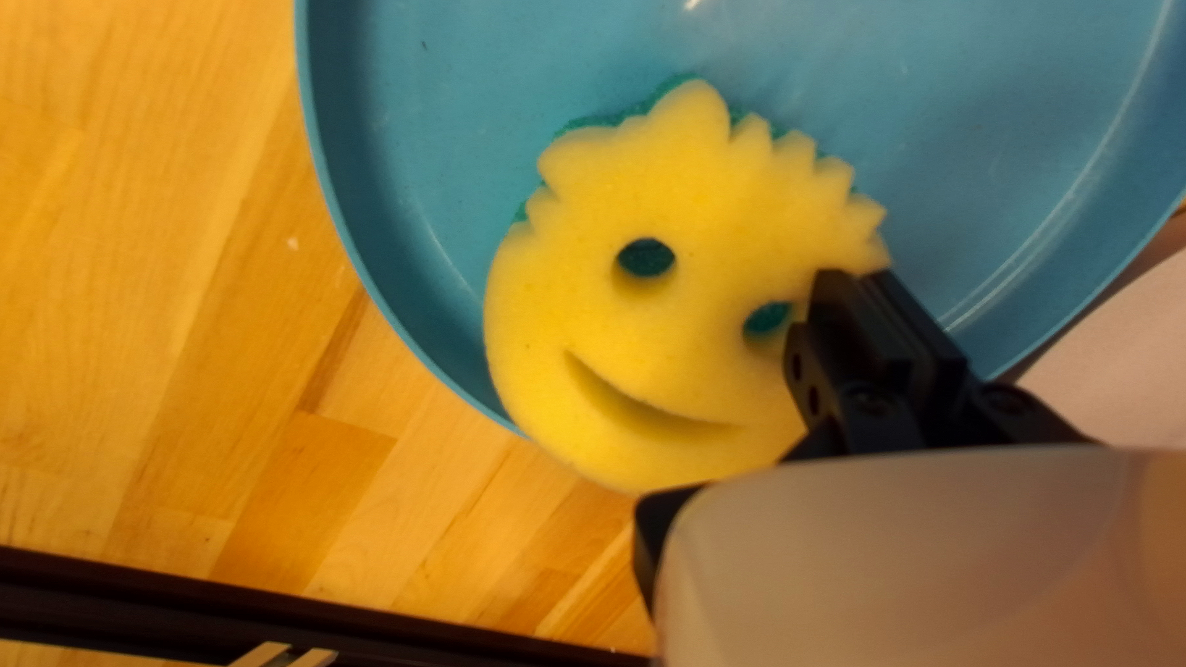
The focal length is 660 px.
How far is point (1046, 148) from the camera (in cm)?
20.5
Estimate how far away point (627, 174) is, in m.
0.14
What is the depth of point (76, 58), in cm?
14.4
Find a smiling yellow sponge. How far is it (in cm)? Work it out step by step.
Location: (692, 210)
Opposite edges: (586, 477), (758, 116)
Size in pixels = sqrt((758 - 586)**2 + (477 - 116)**2) = 400 px
Real size ~ 9.6 cm
Distance from the camera = focal length * real size / size in pixels = 660 * 9.6 / 400 = 15.8 cm
